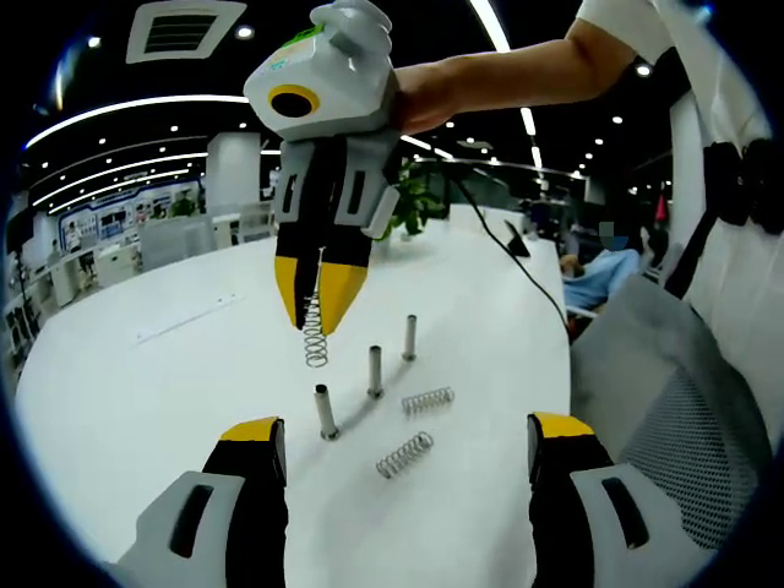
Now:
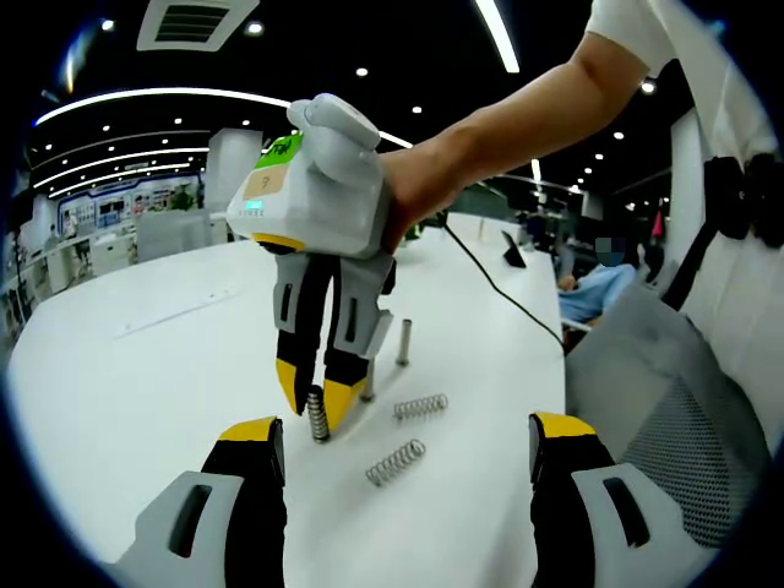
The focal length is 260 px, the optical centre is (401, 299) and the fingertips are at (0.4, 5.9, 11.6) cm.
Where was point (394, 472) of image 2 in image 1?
[403, 464]
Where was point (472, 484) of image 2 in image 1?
[478, 475]
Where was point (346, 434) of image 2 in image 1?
[354, 430]
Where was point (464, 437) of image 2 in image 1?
[471, 429]
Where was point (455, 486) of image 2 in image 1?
[461, 478]
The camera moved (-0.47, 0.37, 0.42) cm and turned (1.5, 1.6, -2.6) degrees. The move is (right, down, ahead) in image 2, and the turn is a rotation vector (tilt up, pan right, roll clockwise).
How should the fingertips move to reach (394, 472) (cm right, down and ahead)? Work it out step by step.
In image 1: (403, 464)
Lens distortion: too large to triangulate
Estimated depth ≈ 17.4 cm
Right of the camera ≈ -0.6 cm
Down from the camera ≈ 13.8 cm
Offset = (right, down, depth) - fingertips = (-0.6, 13.8, 17.4) - (0.4, 5.9, 11.6) = (-1.0, 7.9, 5.8) cm
Would closing now pinch that exact spot? no
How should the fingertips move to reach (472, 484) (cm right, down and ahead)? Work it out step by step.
In image 1: (478, 475)
Lens distortion: too large to triangulate
Estimated depth ≈ 16.5 cm
Right of the camera ≈ 5.7 cm
Down from the camera ≈ 14.9 cm
Offset = (right, down, depth) - fingertips = (5.7, 14.9, 16.5) - (0.4, 5.9, 11.6) = (5.3, 9.0, 4.9) cm
Would closing now pinch that exact spot? no
